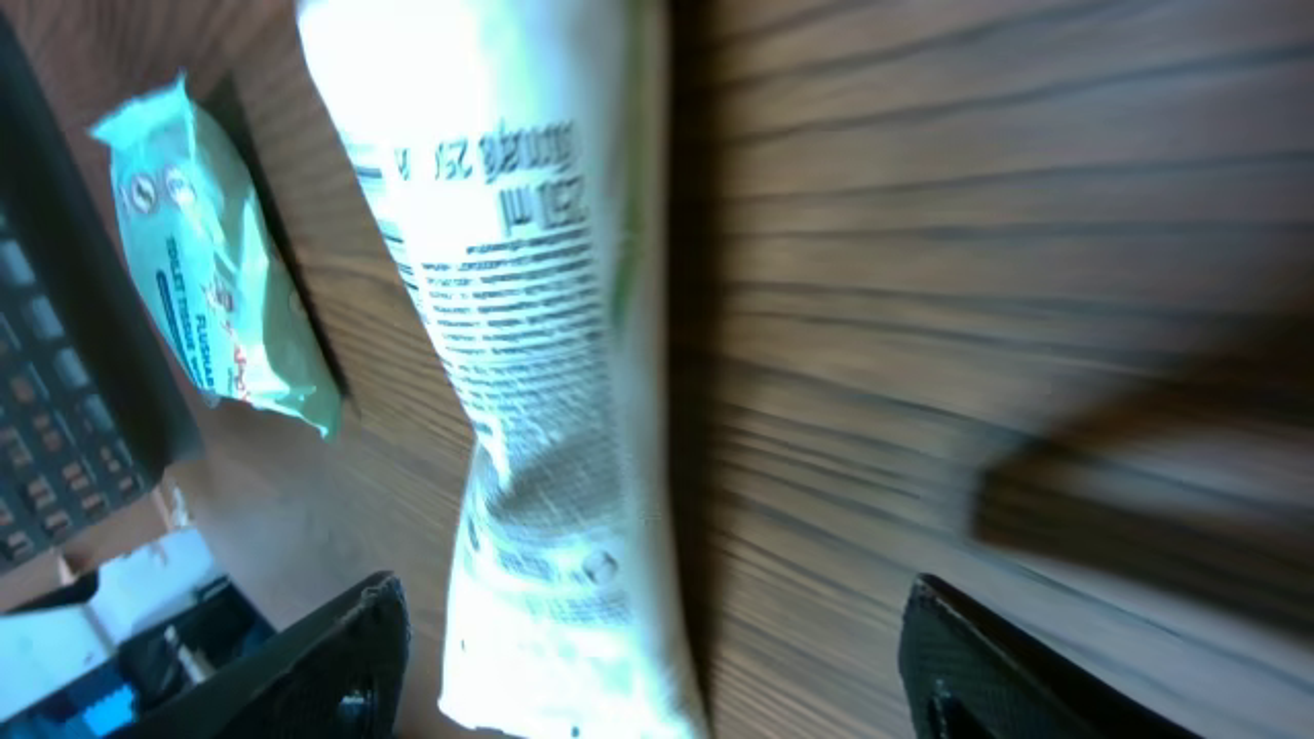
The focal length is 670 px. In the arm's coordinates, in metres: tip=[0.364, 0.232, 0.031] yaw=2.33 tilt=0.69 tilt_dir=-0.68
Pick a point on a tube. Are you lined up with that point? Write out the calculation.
Tube: at (495, 95)
Going straight down, the gripper lands at: (793, 471)
Gap right in the image ≈ -0.033 m
Gap up in the image ≈ 0.066 m
Image right, in the arm's axes = (cos(yaw), sin(yaw)) = (cos(2.33), sin(2.33)) = (-0.688, 0.725)
Image up, in the arm's axes = (-sin(yaw), cos(yaw)) = (-0.725, -0.688)
Move = gap right × image right + gap up × image up = -0.033 × (-0.688, 0.725) + 0.066 × (-0.725, -0.688) = (-0.025, -0.069) m
Goal = tip + move = (0.364, 0.232) + (-0.025, -0.069) = (0.339, 0.163) m
Distance to move = √((-0.025)² + (-0.069)²) = 0.073 m
Lined up (within 0.02 m)? 0.073 ≥ 0.02, so no
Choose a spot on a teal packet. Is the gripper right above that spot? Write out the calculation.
Teal packet: at (208, 269)
Going straight down, the gripper lands at: (793, 471)
Gap right in the image ≈ -0.213 m
Gap up in the image ≈ -0.006 m, after correcting for the viewing angle (in raw pixels, the point is above the landing spot)
Image right, in the arm's axes = (cos(yaw), sin(yaw)) = (cos(2.33), sin(2.33)) = (-0.688, 0.725)
Image up, in the arm's axes = (-sin(yaw), cos(yaw)) = (-0.725, -0.688)
Move = gap right × image right + gap up × image up = -0.213 × (-0.688, 0.725) + (-0.006) × (-0.725, -0.688) = (0.151, -0.150) m
Goal = tip + move = (0.364, 0.232) + (0.151, -0.150) = (0.515, 0.082) m
Distance to move = √(0.151² + (-0.150)²) = 0.213 m
Lined up (within 0.02 m)? 0.213 ≥ 0.02, so no
